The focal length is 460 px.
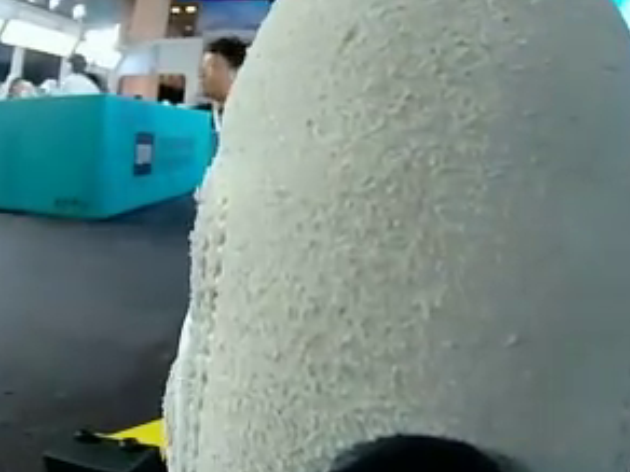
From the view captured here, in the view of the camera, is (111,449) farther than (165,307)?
No

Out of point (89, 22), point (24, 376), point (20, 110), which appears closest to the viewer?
point (24, 376)

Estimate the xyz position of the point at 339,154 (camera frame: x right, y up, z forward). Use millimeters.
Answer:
(3, 9, 50)

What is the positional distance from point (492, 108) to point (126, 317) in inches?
9.45

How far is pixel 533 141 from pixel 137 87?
5541 mm

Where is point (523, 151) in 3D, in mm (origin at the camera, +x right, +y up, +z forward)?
(23, 10, 47)

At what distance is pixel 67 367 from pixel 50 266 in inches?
6.46

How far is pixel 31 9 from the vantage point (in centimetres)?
521.3

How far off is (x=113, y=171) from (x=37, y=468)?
0.425 metres

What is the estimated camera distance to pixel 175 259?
0.363 metres

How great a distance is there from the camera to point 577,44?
0.158 ft

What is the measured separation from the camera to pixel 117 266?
0.332 metres

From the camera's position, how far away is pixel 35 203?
0.479 metres

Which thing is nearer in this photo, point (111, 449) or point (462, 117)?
point (462, 117)

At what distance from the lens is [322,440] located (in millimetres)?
48

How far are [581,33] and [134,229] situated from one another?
1.515ft

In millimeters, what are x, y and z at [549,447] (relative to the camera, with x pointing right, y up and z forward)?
(26, -25, 44)

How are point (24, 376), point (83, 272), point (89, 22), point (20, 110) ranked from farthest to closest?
point (89, 22), point (20, 110), point (83, 272), point (24, 376)

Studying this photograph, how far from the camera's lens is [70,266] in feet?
1.045

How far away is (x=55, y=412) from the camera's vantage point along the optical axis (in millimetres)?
146

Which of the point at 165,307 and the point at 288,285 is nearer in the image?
the point at 288,285

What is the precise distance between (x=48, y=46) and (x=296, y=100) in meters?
7.044

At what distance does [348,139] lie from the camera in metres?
0.050
